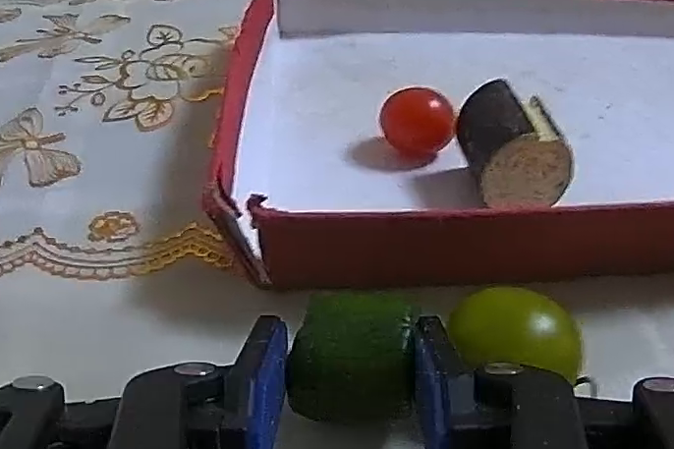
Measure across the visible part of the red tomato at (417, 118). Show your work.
Real size ≈ 2.6 cm
Opposite edges: (417, 86), (417, 157)
Size in pixels = 157 − 86 = 71 px
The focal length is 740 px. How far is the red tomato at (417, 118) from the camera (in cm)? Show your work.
Distance from the camera = focal length × real size / size in pixels = 740 × 2.6 / 71 = 27.1 cm
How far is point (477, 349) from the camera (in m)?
0.165
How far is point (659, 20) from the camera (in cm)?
37.2
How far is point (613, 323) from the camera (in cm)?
20.2
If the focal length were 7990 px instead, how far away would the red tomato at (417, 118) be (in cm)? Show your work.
Distance from the camera = focal length × real size / size in pixels = 7990 × 2.6 / 71 = 292.6 cm
